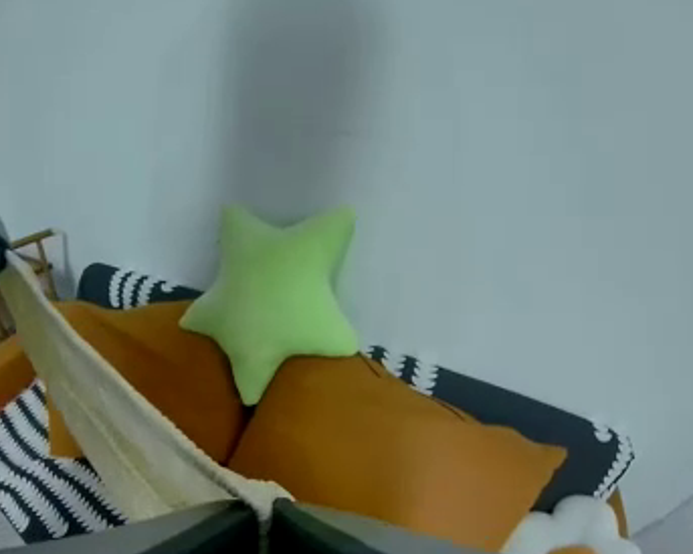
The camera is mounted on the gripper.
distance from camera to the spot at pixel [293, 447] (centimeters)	50.3
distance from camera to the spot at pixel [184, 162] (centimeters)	63.2
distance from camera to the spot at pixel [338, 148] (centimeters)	53.9
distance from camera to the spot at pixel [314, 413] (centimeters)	52.5
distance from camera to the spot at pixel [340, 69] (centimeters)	48.6
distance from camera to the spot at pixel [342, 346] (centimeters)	58.0
